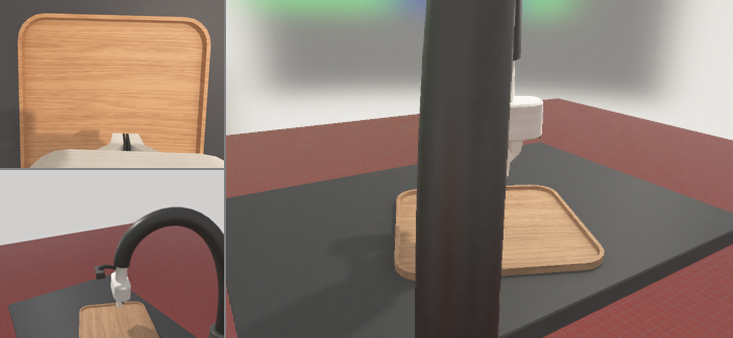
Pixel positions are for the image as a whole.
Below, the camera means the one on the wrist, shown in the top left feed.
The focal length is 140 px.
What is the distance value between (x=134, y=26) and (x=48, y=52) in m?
0.141

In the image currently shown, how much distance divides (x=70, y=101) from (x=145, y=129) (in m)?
0.131

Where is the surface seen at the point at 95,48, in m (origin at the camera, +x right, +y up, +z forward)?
(-0.025, 0.055, 0.227)

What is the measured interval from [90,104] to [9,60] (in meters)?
0.147

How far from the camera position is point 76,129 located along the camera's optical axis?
0.236 m

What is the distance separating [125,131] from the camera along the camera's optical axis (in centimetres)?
23.7

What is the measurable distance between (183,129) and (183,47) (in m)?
0.133

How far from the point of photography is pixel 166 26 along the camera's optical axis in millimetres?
226

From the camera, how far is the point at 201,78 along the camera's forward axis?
231 mm

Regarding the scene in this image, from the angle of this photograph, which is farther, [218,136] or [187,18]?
[218,136]

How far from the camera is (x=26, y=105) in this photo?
0.761ft

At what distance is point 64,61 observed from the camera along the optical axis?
8.96 inches

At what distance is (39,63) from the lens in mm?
227

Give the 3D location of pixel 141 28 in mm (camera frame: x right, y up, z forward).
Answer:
(46, 86, 226)

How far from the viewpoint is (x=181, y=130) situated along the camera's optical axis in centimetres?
23.8
